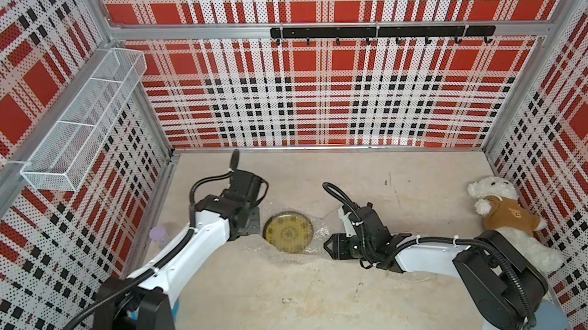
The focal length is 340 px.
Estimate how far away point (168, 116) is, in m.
1.156
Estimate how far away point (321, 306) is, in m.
0.876
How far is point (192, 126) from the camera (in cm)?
120.6
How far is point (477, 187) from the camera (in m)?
1.060
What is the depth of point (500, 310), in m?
0.487
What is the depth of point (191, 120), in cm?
117.4
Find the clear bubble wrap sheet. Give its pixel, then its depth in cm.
(293, 290), 90.3 cm
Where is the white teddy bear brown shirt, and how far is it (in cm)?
(496, 199), 97.8 cm
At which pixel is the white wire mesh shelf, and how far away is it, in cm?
(96, 103), 81.5 cm
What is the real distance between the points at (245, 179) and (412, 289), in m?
0.541
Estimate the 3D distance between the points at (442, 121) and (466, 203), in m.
0.310
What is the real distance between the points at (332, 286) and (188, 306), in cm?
38.0
